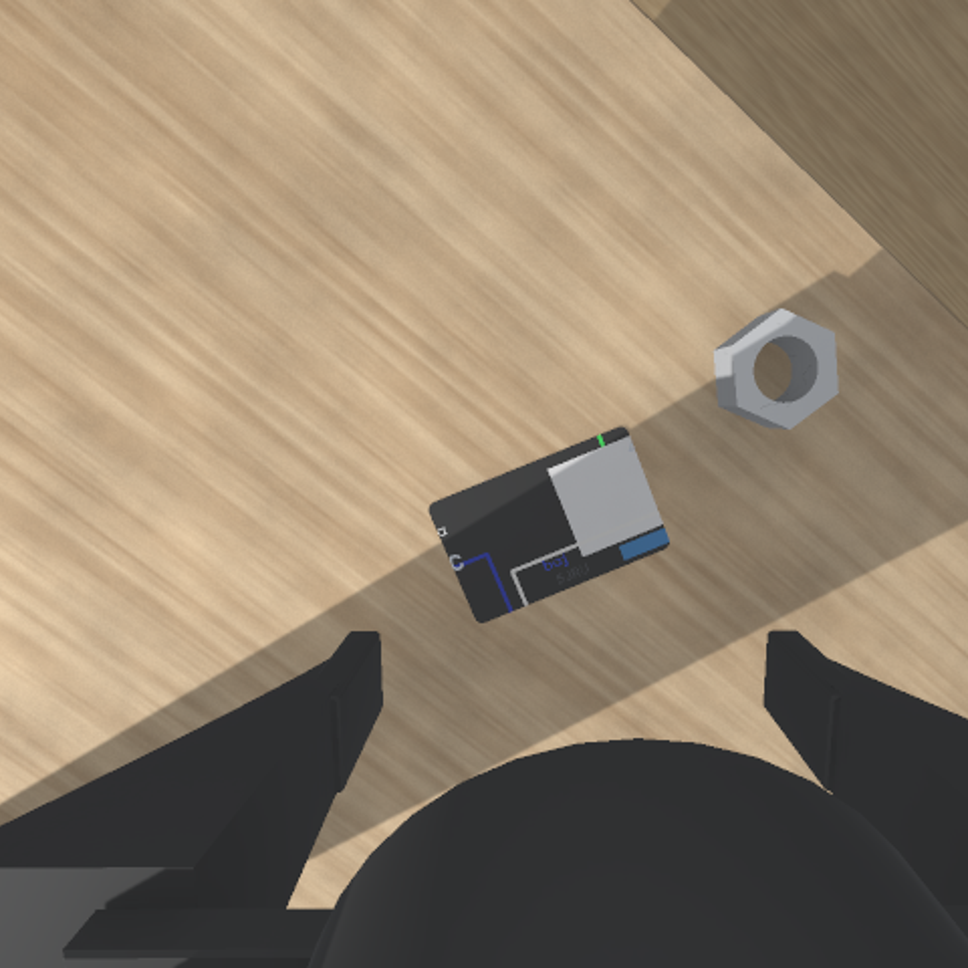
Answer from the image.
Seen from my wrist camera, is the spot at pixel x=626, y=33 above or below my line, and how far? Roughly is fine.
Roughly 20 centimetres up.
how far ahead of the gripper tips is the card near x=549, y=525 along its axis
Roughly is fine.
The card near x=549, y=525 is 10 centimetres ahead.
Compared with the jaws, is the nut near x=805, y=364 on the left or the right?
Right, judging by the image.
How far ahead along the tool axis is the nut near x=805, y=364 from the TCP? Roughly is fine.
Around 10 centimetres forward.
